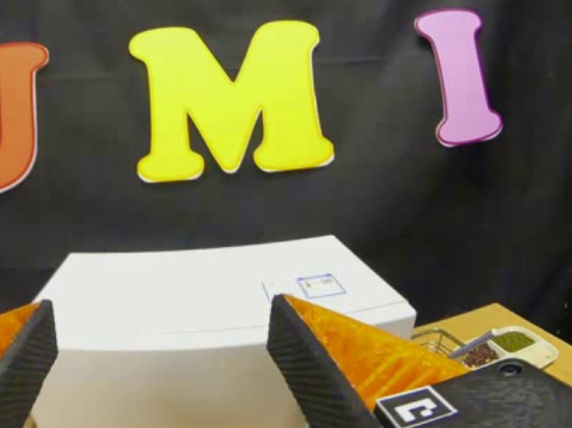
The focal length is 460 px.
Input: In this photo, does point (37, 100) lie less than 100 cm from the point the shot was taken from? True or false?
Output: True
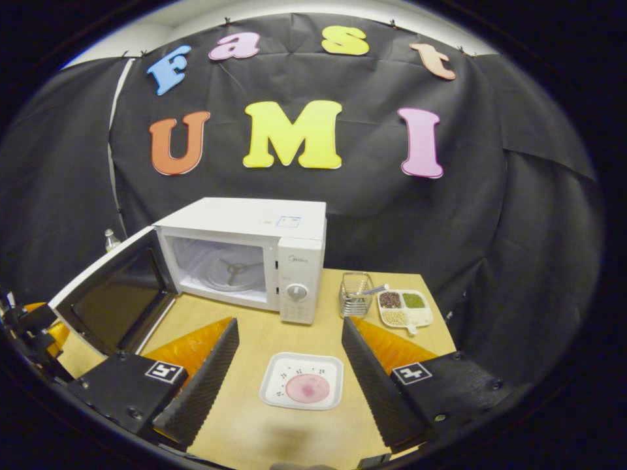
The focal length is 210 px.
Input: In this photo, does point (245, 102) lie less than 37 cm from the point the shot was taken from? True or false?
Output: False
